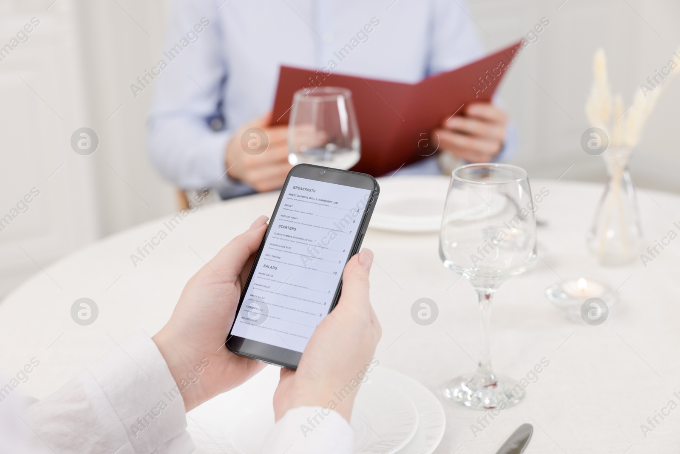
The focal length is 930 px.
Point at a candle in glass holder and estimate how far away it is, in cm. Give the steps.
Pixel: (578, 295)
Edges: (547, 298), (615, 292)
Size in the image = √((615 - 547)² + (298 - 292)²) = 68 px
Actual size ≈ 6.5 cm
Distance from the camera = focal length · actual size / size in the image = 930 · 6.5 / 68 = 88.9 cm
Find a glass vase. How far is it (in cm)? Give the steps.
Pixel: (616, 214)
Edges: (615, 265), (620, 147)
Size in the image = √((620 - 615)² + (265 - 147)²) = 118 px
Actual size ≈ 12.0 cm
Distance from the camera = focal length · actual size / size in the image = 930 · 12.0 / 118 = 94.6 cm
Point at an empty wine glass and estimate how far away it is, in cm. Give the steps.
Pixel: (488, 258)
Edges: (484, 407), (490, 164)
Size in the image = √((490 - 484)² + (407 - 164)²) = 243 px
Actual size ≈ 19.6 cm
Distance from the camera = focal length · actual size / size in the image = 930 · 19.6 / 243 = 75.0 cm
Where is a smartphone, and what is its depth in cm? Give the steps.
Pixel: (302, 262)
Edges: (255, 358), (345, 170)
Size in the image = √((345 - 255)² + (358 - 170)²) = 208 px
Actual size ≈ 16.8 cm
Distance from the camera = focal length · actual size / size in the image = 930 · 16.8 / 208 = 75.1 cm
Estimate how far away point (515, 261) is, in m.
0.743
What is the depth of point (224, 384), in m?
0.773
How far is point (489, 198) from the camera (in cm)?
72.2
